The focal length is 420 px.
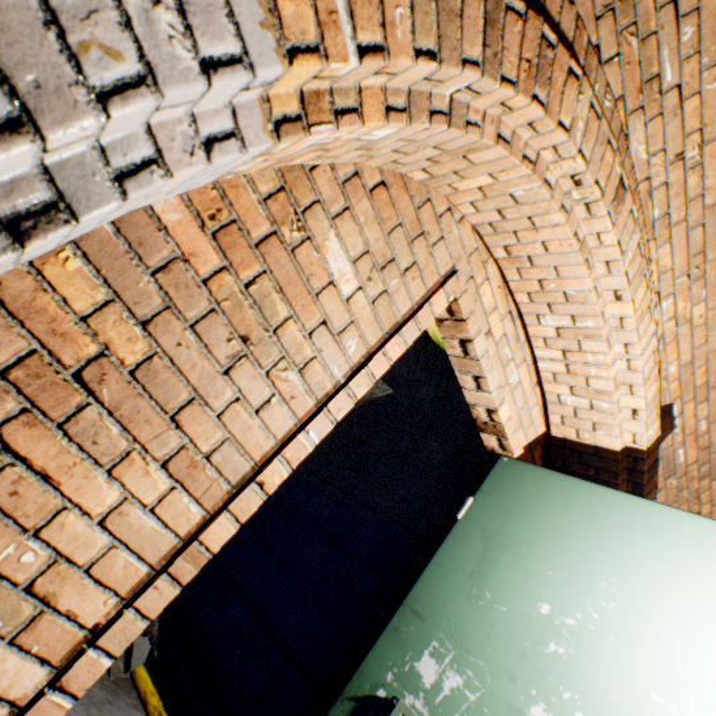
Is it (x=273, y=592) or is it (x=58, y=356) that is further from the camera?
(x=273, y=592)

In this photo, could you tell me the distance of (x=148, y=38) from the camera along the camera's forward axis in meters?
0.55

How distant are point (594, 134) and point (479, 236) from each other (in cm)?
58

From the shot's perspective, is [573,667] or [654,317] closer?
[573,667]

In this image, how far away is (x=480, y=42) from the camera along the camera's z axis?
1002 millimetres

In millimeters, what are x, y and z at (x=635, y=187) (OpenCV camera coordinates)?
(1190, -733, 1879)

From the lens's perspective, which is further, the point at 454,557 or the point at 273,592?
the point at 273,592

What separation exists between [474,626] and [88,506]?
1563 mm

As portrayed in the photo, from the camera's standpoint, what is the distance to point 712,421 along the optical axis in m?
2.95

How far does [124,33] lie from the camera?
53 centimetres

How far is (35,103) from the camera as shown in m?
0.48

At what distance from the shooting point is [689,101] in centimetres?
194

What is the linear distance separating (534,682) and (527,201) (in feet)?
5.68

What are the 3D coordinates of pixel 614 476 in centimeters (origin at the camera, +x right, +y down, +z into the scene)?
(140, 65, 235)

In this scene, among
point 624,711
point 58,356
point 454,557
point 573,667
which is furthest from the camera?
point 454,557

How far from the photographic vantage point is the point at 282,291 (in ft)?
4.24

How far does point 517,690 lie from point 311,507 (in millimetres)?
1872

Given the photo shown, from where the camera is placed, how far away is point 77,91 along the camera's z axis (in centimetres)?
51

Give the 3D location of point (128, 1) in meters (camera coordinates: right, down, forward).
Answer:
(-0.30, -0.46, 0.53)

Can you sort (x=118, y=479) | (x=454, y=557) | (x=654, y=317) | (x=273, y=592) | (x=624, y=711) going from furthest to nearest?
(x=273, y=592)
(x=654, y=317)
(x=454, y=557)
(x=624, y=711)
(x=118, y=479)

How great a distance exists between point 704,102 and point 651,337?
1050 millimetres

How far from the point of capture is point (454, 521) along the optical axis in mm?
2203

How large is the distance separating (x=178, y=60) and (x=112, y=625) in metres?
1.26
